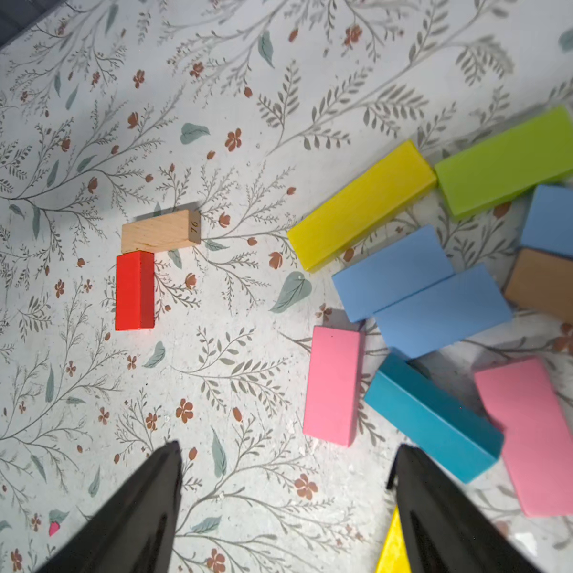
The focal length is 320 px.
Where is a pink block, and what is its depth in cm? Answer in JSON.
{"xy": [332, 385], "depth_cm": 18.6}
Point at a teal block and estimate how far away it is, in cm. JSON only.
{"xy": [432, 417], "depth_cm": 15.0}
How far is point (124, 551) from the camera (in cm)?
6.5
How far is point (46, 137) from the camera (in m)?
0.374
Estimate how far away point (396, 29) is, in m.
0.207
